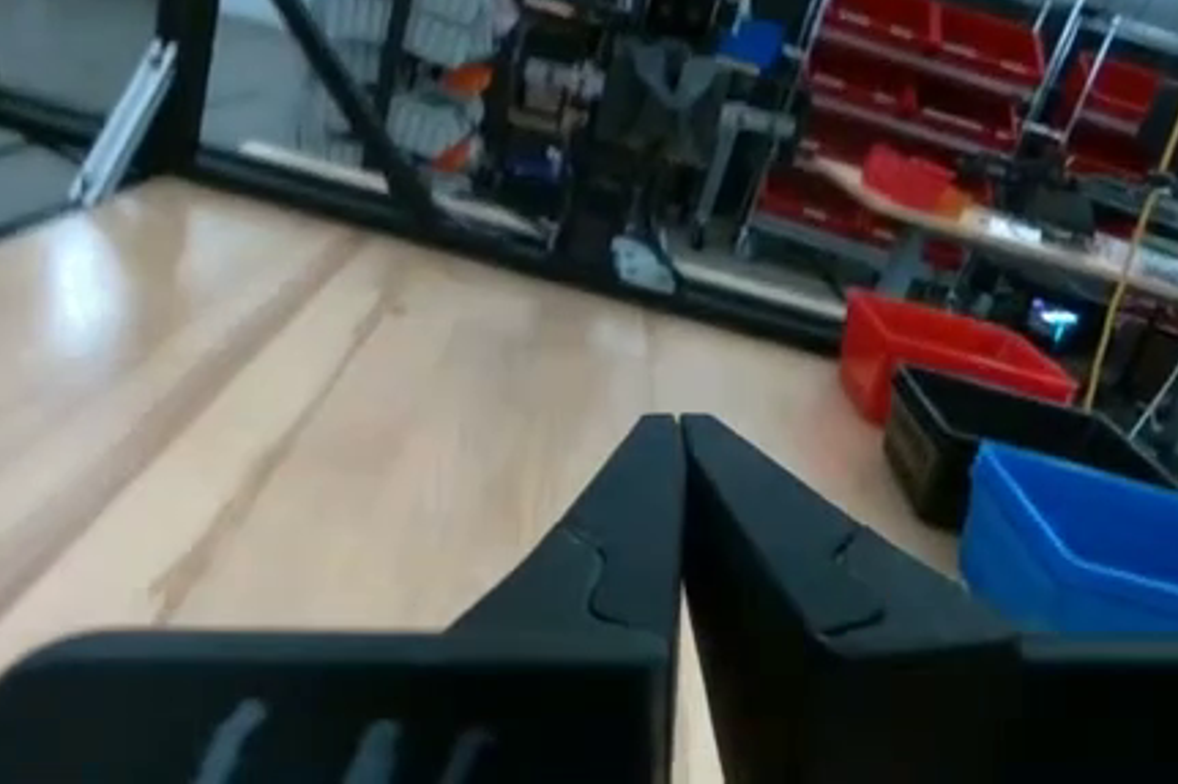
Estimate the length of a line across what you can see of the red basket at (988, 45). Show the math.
Real span ≈ 47.7 cm
Edges: (940, 33), (1043, 59)
Apparent span = √((1043 − 940)² + (59 − 33)²) = 106 px
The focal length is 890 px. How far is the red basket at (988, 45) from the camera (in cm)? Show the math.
Distance from the camera = focal length × real span ÷ apparent span = 890 × 47.7 ÷ 106 = 400.5 cm
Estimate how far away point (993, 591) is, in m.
0.429
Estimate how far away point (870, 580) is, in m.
0.064
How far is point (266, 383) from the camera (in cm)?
44.6
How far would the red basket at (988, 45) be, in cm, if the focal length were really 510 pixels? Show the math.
Distance from the camera = focal length × real span ÷ apparent span = 510 × 47.7 ÷ 106 = 229.5 cm
